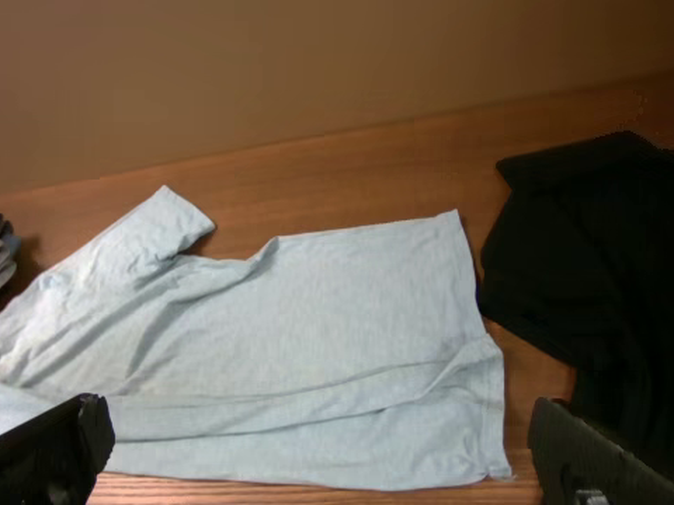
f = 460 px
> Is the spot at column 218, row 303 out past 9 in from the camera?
Yep.
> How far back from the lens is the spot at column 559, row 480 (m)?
0.087 m.
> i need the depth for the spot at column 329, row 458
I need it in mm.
420 mm.
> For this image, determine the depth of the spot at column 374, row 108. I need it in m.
0.706 m.
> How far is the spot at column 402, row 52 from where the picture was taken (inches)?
25.0 in.
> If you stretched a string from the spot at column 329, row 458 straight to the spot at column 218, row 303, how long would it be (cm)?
23.8 cm.
